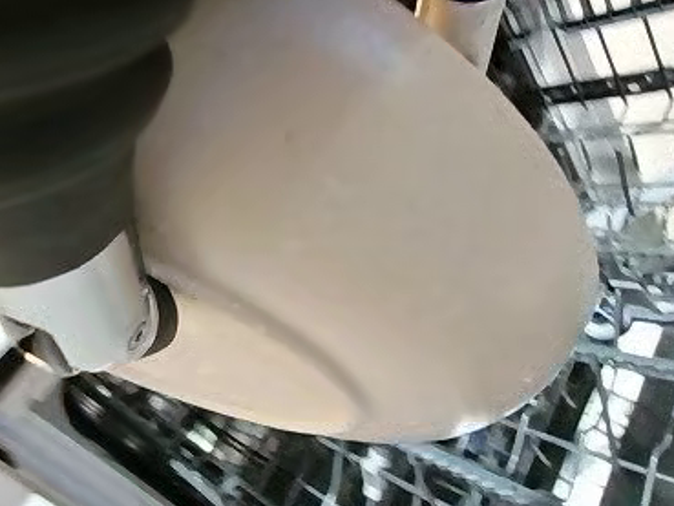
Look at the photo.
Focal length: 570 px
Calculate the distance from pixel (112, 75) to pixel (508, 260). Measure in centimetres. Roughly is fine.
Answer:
around 9cm
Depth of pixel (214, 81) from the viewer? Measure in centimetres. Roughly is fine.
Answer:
around 9cm
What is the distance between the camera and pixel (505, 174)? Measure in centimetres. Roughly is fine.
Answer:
around 11cm
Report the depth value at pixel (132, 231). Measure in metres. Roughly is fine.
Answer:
around 0.09m
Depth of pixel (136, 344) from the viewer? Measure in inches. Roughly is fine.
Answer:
around 5in
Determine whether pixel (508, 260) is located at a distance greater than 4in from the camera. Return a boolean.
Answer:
true
